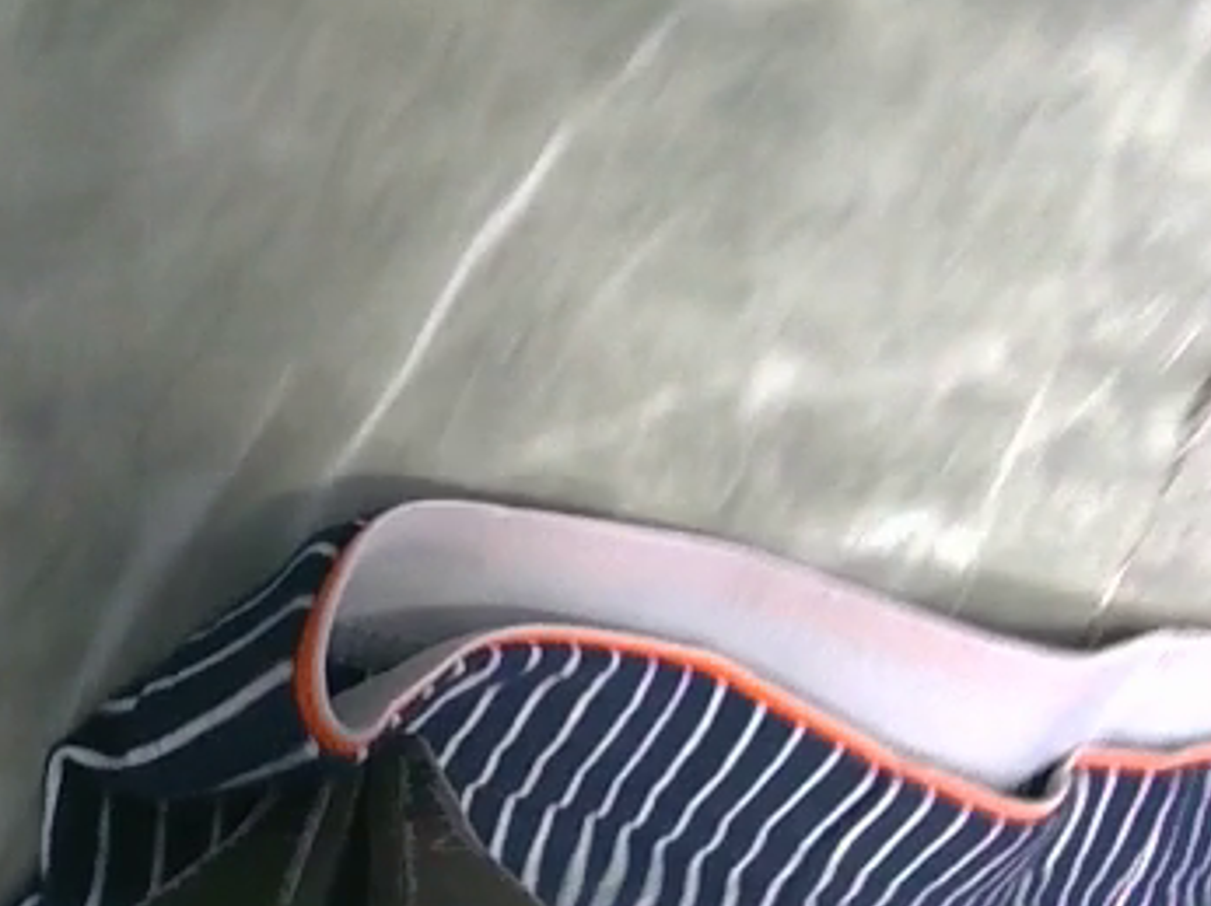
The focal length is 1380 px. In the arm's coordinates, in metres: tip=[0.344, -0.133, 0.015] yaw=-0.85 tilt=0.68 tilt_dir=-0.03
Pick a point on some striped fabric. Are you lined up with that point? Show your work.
Striped fabric: pixel (806, 799)
Spot straight below the gripper: (354, 741)
Gap right in the picture: about 0.068 m
Gap up in the picture: about -0.025 m
Picture right, in the arm's axes = (cos(yaw), sin(yaw)) = (cos(-0.85), sin(-0.85)) = (0.660, -0.751)
Picture up, in the arm's axes = (-sin(yaw), cos(yaw)) = (0.751, 0.660)
Move = gap right * picture right + gap up * picture up = 0.068 * (0.660, -0.751) + (-0.025) * (0.751, 0.660) = (0.026, -0.068) m
Goal = tip + move = (0.344, -0.133) + (0.026, -0.068) = (0.370, -0.201) m
Distance to move = sqrt(0.026^2 + (-0.068)^2) = 0.073 m
Lined up (within 0.02 m)? 0.073 >= 0.02, so no
